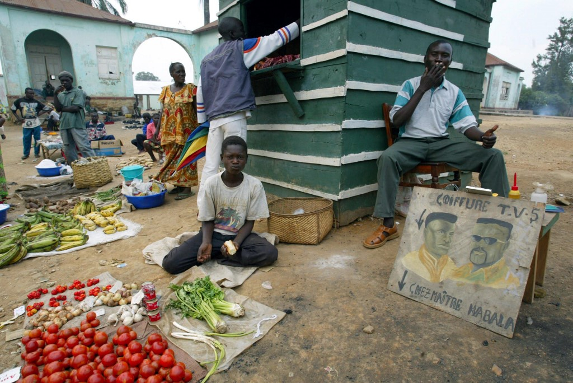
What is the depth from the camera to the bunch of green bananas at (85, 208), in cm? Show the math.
Edge pixels: (71, 213), (94, 203)
Physical size across the view ~ 35.5 cm
Size in pixels = sqrt((94 - 71)**2 + (213 - 203)**2) = 25 px
Focal length ~ 330 px
Depth = focal length * physical size / size in pixels = 330 * 35.5 / 25 = 468.6 cm
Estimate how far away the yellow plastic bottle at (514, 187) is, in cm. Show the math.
Edge pixels: (516, 172), (512, 198)
Physical size across the view ~ 18.5 cm
Size in pixels = sqrt((516 - 512)**2 + (198 - 172)**2) = 26 px
Depth = focal length * physical size / size in pixels = 330 * 18.5 / 26 = 234.8 cm
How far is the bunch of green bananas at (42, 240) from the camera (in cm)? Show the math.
Edge pixels: (27, 251), (59, 236)
Physical size across the view ~ 37.8 cm
Size in pixels = sqrt((59 - 27)**2 + (251 - 236)**2) = 35 px
Depth = focal length * physical size / size in pixels = 330 * 37.8 / 35 = 356.4 cm
